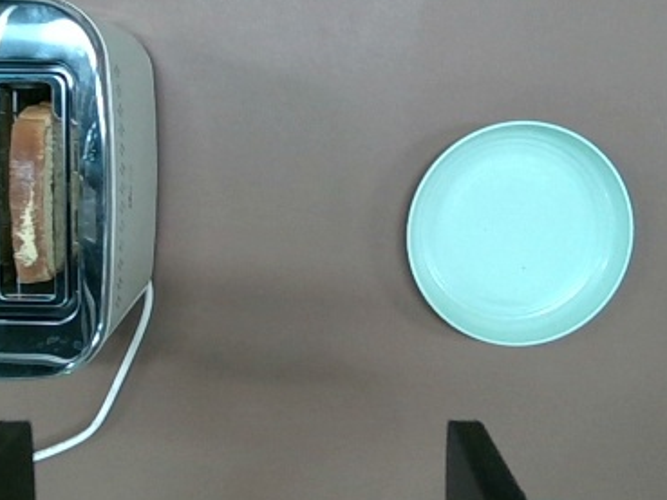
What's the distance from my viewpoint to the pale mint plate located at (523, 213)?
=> Around 24.6 in.
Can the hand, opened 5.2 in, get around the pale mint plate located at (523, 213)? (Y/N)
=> N.
